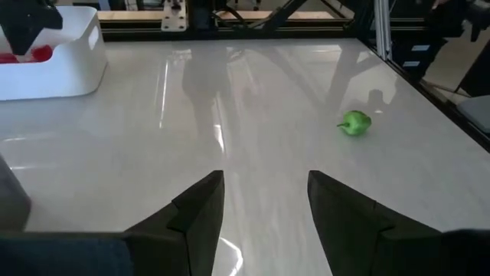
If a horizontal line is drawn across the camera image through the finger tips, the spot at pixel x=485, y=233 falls below it.
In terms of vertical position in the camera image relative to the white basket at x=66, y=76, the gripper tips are further down.
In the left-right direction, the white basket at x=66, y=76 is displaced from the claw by 249 mm to the left.
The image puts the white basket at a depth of 325 mm.
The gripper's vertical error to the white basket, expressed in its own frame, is 24 mm up.
